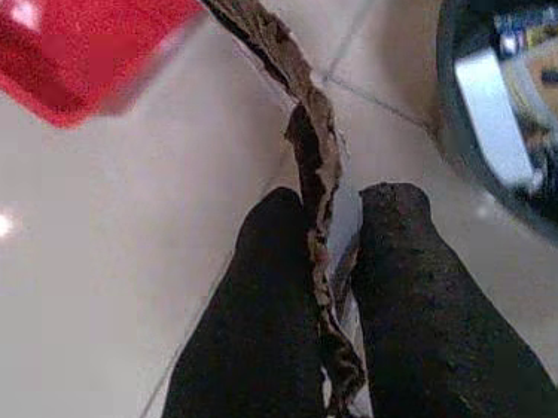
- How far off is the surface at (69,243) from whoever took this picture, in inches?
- The distance from the camera to the surface at (69,243) comes out to 25.0 inches.
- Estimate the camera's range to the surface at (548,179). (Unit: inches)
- The distance from the camera to the surface at (548,179) is 19.3 inches.
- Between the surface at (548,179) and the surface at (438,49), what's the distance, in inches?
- The segment joining the surface at (548,179) and the surface at (438,49) has a length of 7.0 inches.
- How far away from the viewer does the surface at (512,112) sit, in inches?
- The range from the camera to the surface at (512,112) is 18.5 inches.
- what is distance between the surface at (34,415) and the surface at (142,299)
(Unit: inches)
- A string stretched from the surface at (34,415) to the surface at (142,299) would measure 6.9 inches.
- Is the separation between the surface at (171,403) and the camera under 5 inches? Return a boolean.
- True
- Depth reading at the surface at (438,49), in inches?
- Measured from the camera, the surface at (438,49) is 15.1 inches away.
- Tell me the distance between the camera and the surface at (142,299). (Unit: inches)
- The distance from the camera to the surface at (142,299) comes out to 24.7 inches.
